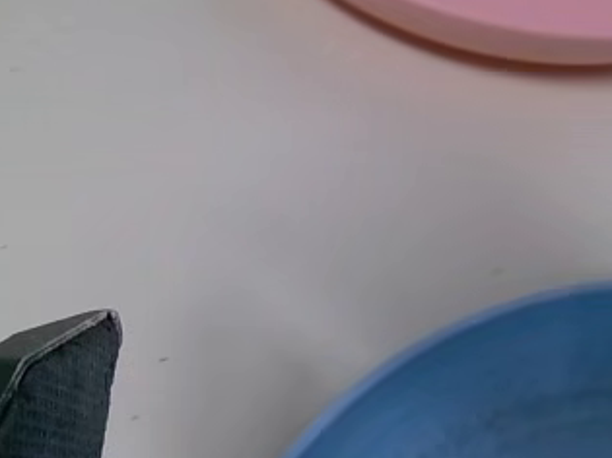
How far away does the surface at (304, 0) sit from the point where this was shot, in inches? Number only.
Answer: 9.5
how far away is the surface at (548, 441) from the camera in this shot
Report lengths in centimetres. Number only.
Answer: 14.8
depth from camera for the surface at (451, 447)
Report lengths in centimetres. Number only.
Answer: 14.7
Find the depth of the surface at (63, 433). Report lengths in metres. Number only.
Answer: 0.079
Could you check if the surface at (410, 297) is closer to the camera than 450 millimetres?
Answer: yes
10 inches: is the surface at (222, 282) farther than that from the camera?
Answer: no
